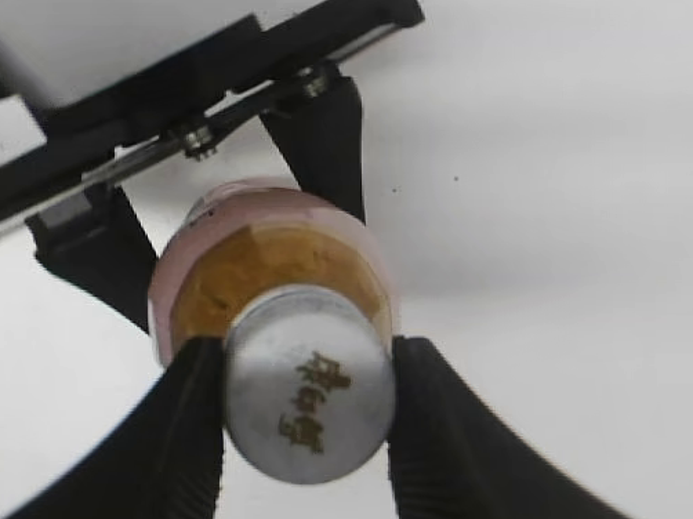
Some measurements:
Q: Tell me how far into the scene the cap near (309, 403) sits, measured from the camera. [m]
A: 0.097 m
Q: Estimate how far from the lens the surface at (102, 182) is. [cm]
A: 18.0 cm
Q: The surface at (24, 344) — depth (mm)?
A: 303 mm
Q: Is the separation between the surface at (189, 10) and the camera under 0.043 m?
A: no
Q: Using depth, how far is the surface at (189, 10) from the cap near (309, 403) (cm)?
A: 6.2 cm
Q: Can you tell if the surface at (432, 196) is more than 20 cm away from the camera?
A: yes
